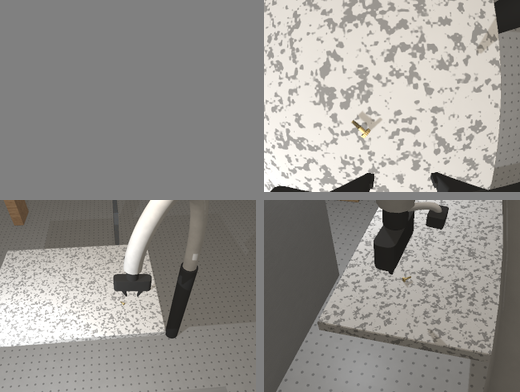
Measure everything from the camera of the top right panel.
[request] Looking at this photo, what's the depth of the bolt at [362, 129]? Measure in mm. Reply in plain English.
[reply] Looking through the camera, the bolt at [362, 129] is about 190 mm away.
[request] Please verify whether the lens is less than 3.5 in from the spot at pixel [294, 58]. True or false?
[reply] False
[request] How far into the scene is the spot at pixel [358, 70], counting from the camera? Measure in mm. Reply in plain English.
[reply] Along the camera's viewing axis, the spot at pixel [358, 70] is 189 mm out.
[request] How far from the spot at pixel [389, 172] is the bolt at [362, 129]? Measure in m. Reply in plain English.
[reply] The bolt at [362, 129] and the spot at pixel [389, 172] are 0.066 m apart.
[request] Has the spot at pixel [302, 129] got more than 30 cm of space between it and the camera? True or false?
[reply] False
